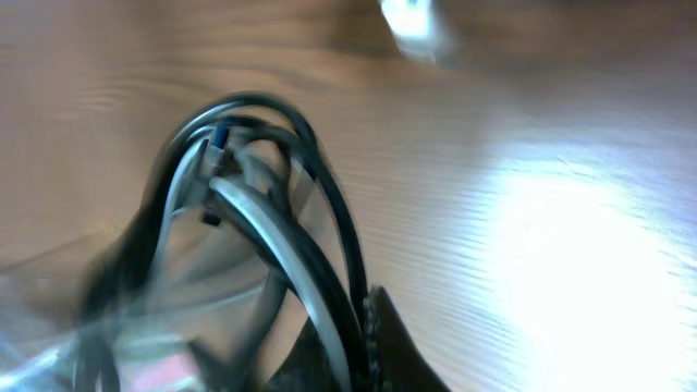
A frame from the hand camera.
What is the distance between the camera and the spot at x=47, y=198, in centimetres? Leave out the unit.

71.6

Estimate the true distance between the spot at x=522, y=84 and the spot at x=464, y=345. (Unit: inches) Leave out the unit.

5.3

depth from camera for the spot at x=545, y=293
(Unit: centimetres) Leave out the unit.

14.5

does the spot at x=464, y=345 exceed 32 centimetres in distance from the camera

No.

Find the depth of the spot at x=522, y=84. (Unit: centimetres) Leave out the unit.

12.1

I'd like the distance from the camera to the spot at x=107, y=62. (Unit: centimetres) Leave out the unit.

36.3

